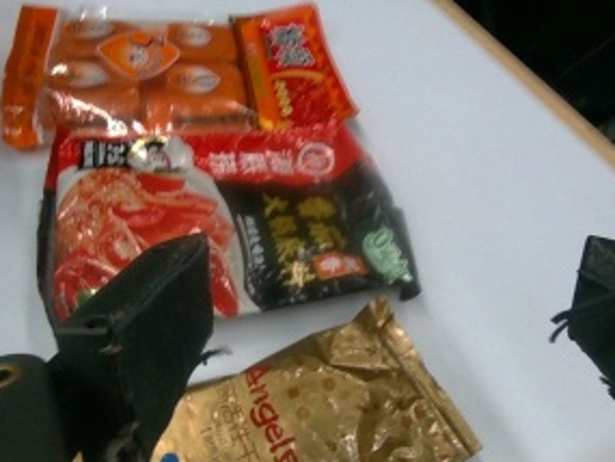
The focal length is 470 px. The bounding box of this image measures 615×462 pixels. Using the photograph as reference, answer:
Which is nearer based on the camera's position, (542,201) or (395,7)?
(542,201)

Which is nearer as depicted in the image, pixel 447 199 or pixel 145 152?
pixel 145 152

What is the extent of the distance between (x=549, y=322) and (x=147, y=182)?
0.886 feet

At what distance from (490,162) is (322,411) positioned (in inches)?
10.63

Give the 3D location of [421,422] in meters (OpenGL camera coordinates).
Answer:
(0.057, -0.095, -0.228)

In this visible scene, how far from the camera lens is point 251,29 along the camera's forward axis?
0.457m

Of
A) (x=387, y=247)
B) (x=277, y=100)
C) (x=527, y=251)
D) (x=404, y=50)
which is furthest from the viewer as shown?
(x=404, y=50)

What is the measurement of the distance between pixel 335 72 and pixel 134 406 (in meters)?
0.400

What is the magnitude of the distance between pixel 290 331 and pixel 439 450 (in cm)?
10.4

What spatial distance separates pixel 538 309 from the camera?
302 mm

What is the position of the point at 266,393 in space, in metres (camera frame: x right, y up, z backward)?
(-0.019, -0.078, -0.224)

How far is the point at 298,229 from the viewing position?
29.5cm

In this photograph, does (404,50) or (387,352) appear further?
(404,50)

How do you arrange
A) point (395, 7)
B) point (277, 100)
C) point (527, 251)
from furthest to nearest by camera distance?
point (395, 7), point (277, 100), point (527, 251)

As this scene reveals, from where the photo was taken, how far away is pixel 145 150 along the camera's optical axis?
312 mm

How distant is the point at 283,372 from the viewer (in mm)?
232

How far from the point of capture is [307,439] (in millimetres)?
213

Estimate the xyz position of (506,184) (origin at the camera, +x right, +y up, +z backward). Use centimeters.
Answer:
(16.4, 3.9, -37.7)

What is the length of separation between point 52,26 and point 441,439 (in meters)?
0.423

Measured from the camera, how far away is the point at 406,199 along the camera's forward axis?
0.354m

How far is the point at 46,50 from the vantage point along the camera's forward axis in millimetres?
382

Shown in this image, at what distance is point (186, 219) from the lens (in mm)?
278

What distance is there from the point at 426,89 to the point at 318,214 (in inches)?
8.68
